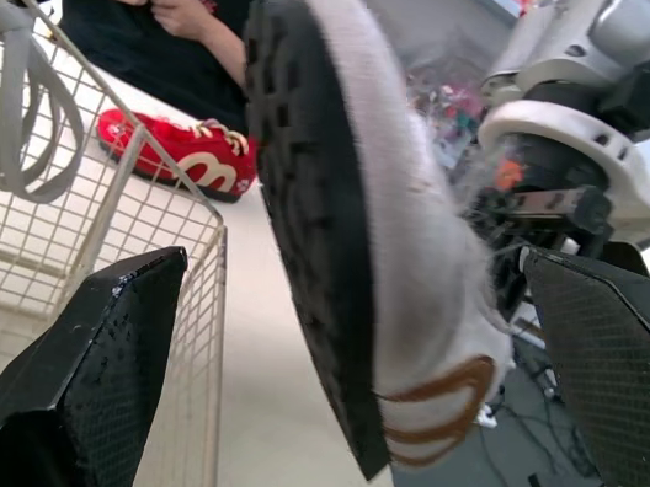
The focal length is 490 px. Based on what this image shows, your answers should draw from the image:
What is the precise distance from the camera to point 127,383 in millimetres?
72

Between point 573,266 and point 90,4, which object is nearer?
point 573,266

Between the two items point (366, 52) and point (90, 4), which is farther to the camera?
point (90, 4)

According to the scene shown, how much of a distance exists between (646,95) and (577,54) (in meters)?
0.030

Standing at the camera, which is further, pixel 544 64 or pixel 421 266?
pixel 544 64

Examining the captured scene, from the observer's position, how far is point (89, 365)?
2.41 inches

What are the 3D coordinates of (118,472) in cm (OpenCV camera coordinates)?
(-3.0, 3.3, 6.9)

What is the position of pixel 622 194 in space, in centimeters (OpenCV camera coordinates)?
(11.7, -1.9, 19.3)

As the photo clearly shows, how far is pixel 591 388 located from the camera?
0.080 m

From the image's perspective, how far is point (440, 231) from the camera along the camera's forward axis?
0.315 ft

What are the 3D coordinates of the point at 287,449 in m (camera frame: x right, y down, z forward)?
(-0.025, 0.137, 0.326)

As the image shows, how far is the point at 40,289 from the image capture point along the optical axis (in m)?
0.289

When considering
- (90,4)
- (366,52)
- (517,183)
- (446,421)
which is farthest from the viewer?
(90,4)

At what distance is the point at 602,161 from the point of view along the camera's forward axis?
0.603 ft

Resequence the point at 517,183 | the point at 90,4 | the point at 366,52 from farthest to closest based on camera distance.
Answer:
the point at 90,4
the point at 517,183
the point at 366,52

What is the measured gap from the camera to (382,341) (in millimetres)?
104

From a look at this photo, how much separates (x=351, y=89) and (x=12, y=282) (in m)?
0.274

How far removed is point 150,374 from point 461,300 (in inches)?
2.54

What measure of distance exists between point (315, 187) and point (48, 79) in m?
0.126

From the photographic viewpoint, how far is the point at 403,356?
107mm

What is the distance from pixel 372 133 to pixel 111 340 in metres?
0.057

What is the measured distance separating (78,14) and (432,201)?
1.048m

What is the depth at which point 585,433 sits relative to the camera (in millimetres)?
83
